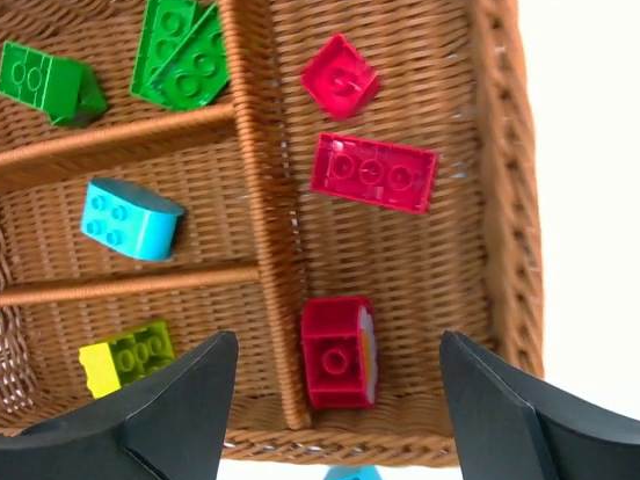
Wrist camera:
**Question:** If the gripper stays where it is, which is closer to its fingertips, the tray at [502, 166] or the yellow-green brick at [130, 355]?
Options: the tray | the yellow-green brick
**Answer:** the tray

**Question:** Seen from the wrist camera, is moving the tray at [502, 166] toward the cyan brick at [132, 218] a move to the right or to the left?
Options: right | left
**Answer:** left

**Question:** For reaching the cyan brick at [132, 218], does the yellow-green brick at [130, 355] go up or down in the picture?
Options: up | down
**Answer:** up

